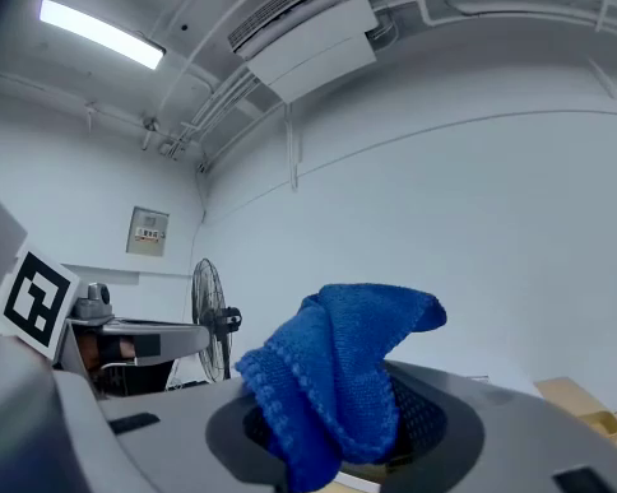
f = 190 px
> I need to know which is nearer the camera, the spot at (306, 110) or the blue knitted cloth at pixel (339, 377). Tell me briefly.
Looks like the blue knitted cloth at pixel (339, 377).
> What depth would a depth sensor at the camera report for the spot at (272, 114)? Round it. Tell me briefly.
I'd say 2.1 m.
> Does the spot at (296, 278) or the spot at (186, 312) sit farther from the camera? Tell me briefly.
It's the spot at (186, 312).
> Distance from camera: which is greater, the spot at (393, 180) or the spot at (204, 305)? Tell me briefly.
The spot at (204, 305).
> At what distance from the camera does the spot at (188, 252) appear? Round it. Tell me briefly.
The depth is 2.5 m.
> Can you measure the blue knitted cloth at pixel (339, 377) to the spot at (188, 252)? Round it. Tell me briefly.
Straight line: 3.0 m.
